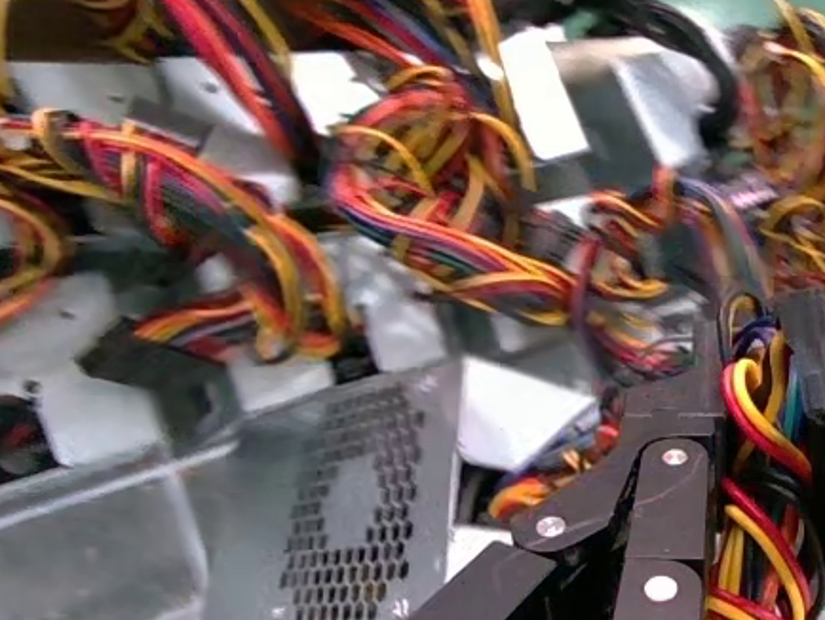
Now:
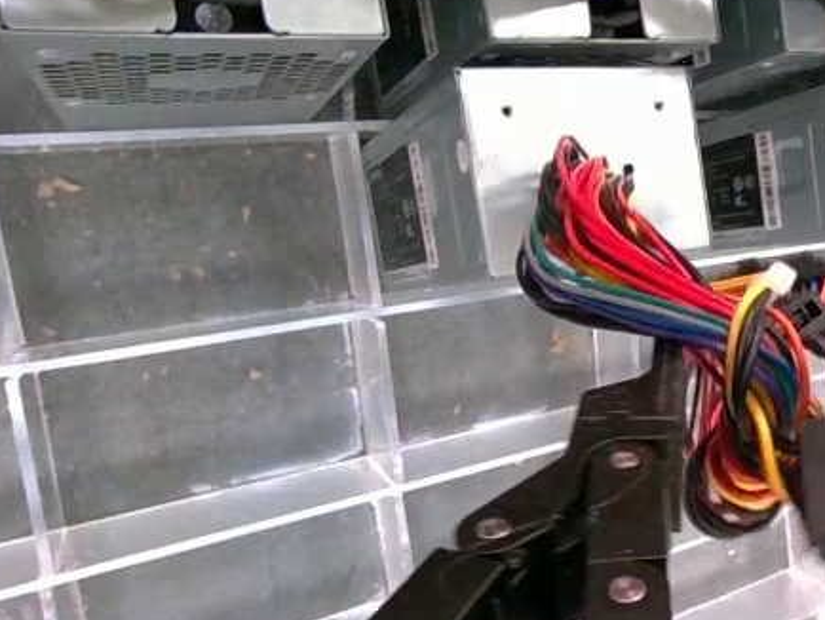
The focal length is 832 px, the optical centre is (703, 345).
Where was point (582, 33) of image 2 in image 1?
[328, 384]
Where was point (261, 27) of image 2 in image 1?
[53, 464]
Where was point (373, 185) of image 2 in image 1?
[202, 503]
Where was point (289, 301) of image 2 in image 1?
[144, 617]
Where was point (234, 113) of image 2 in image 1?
[63, 489]
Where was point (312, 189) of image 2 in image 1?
[151, 513]
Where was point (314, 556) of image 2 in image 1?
out of view
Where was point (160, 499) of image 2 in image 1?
out of view
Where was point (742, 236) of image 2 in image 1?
hidden
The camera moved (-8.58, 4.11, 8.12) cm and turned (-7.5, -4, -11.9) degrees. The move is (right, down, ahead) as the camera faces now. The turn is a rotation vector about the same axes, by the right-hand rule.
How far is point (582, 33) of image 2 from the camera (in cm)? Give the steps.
Same point in image 1: (328, 384)
Lens distortion: small
With the camera's turn undone = (328, 384) rotated by (7.5, 4, 11.9) degrees = (404, 205)
Parallax in x = 404 − 582 = -178 px
Pixels from centre = 404 − 703 = -299 px
Depth = (focal length × move right − pixels from centre × move ahead) ÷ parallax = (832 × (-8.58) − (-299) × 8.12) ÷ (-178) = (-7138.56 − (-2427.88)) ÷ (-178) = -4710.68 ÷ (-178) = 26.5 cm
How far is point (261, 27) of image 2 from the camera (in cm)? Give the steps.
Same point in image 1: (53, 464)
Lens distortion: too large to triangulate
Estimated depth ≈ 21.3 cm
